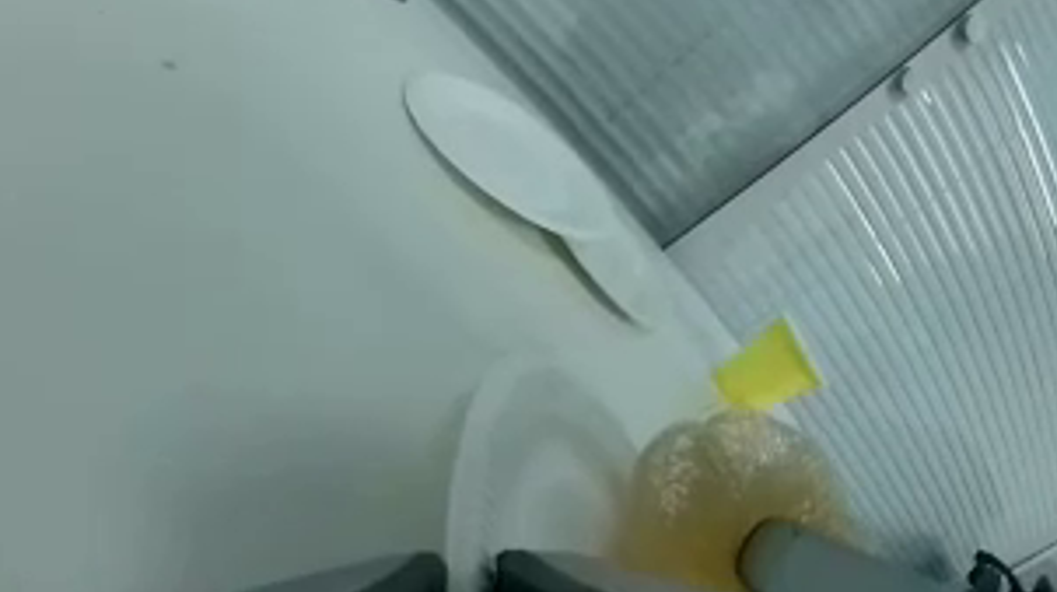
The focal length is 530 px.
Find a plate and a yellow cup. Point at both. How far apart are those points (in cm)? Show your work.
Plate: pixel (491, 138), depth ≈ 34.2 cm
Yellow cup: pixel (771, 369), depth ≈ 37.0 cm
Gap in the image plane ≈ 27.2 cm
Depth gap = 37.0 - 34.2 = 2.8 cm
Distance = √(gap in the image plane² + depth gap²) = √(27.2² + 2.8²) = 27.3 cm
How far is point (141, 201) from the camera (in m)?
0.13
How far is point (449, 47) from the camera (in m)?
0.43
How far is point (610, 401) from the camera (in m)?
0.26
